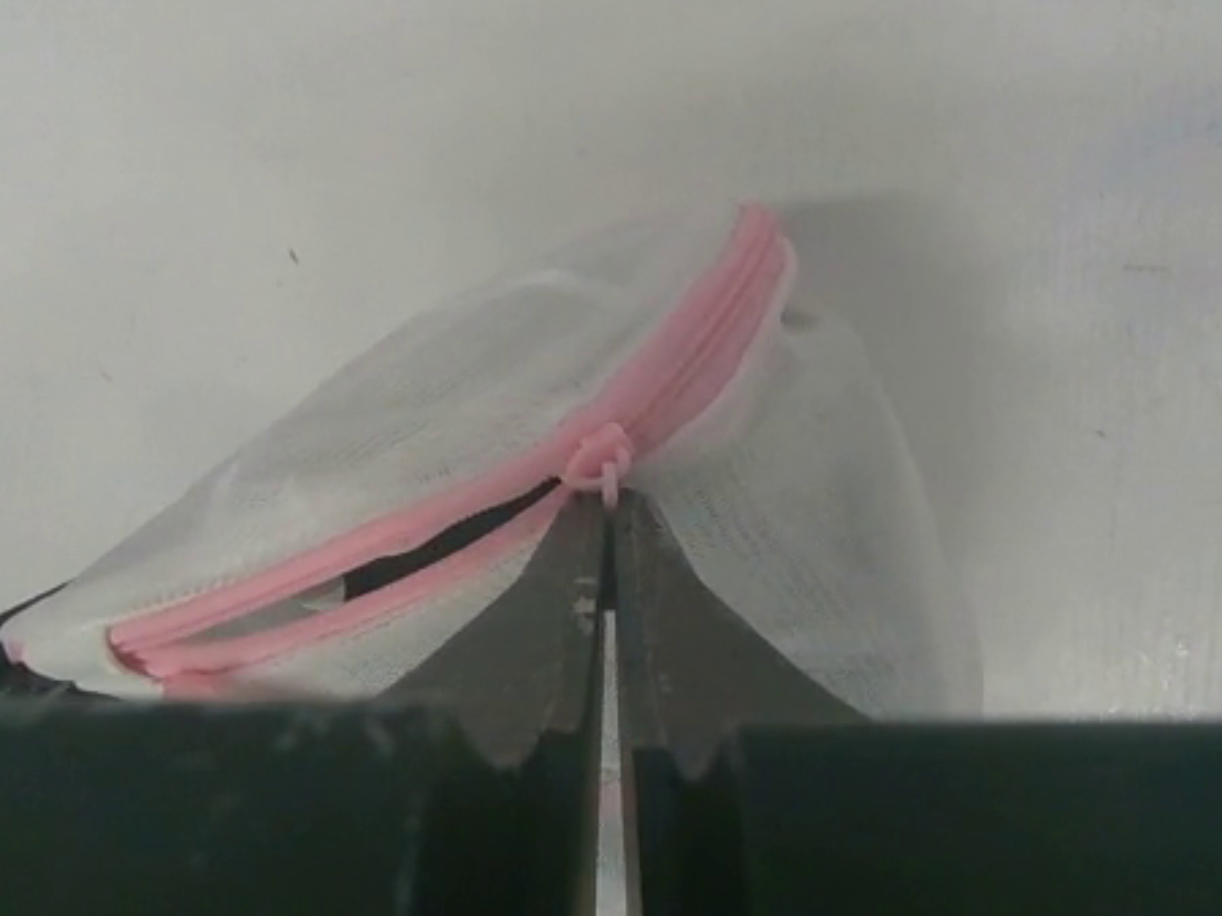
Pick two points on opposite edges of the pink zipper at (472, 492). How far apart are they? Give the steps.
Actual span ≈ 11.0 cm
Edges: (196, 676), (778, 289)
Apparent span = sqrt((778 - 196)^2 + (676 - 289)^2) = 699 px
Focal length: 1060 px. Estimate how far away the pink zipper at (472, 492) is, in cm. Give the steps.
Depth = focal length * actual span / apparent span = 1060 * 11.0 / 699 = 16.7 cm
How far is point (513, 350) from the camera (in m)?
0.17
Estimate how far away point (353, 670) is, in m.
0.16
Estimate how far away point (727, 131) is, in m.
0.32
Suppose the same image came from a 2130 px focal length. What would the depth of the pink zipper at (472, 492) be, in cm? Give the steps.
Depth = focal length * actual span / apparent span = 2130 * 11.0 / 699 = 33.5 cm
